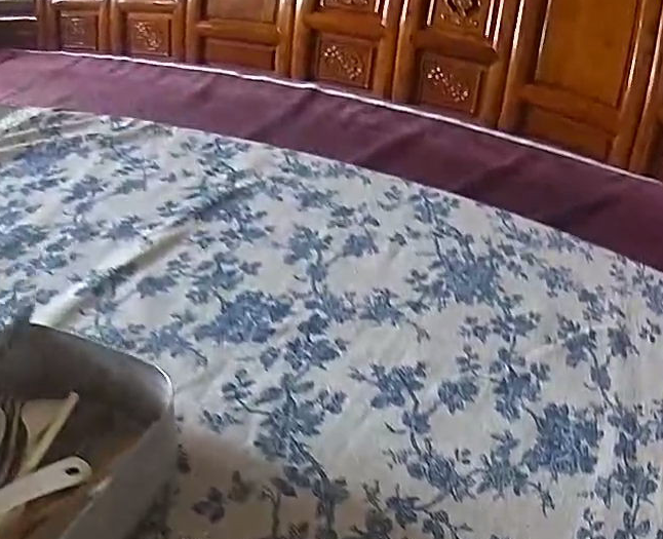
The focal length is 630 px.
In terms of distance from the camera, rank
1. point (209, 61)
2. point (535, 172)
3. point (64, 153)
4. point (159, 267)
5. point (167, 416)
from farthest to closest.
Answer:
point (209, 61), point (535, 172), point (64, 153), point (159, 267), point (167, 416)

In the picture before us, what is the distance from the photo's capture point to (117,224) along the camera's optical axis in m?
0.53

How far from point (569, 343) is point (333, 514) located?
248 millimetres

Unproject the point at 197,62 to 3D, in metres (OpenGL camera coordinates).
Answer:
(-0.284, 0.485, -1.381)

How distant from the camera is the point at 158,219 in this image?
54.0cm

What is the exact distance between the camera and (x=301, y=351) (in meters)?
0.41

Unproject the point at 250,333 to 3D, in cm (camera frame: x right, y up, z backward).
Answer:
(-5.4, -4.3, -42.2)

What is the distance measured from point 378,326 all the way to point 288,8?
102.4 centimetres

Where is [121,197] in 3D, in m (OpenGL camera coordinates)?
(-0.191, 0.072, -0.568)

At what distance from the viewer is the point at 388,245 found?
539mm

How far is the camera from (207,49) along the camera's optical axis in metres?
1.36

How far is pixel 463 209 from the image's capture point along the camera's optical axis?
613 millimetres

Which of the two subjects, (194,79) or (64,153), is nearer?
(64,153)

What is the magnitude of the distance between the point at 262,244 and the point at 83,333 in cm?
16.9

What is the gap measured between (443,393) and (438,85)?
0.94 m

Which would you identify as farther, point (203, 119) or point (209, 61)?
point (209, 61)

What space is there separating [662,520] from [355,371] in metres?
0.22

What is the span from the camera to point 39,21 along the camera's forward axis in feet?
4.87

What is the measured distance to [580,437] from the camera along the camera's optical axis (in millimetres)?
379

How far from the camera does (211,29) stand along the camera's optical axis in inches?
52.85

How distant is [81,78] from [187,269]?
3.148ft

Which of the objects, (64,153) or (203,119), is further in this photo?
(203,119)

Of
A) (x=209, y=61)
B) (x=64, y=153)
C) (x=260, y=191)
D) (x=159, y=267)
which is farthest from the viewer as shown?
(x=209, y=61)
